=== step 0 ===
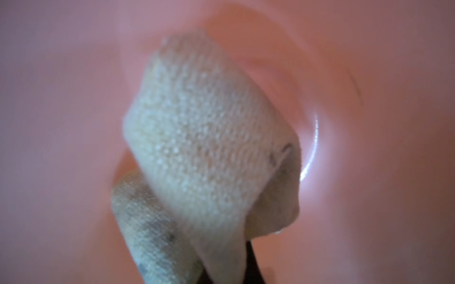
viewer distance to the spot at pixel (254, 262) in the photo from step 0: 3 inches
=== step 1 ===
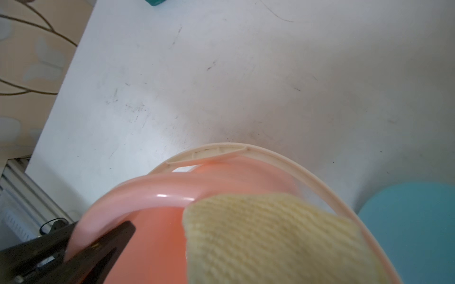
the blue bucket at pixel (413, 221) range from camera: 9 inches
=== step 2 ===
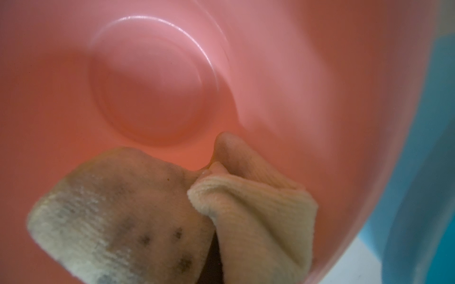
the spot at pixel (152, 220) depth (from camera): 3 inches
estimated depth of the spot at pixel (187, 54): 5 inches
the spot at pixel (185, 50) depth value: 5 inches
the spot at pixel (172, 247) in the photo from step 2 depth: 3 inches
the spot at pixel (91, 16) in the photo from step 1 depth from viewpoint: 14 inches
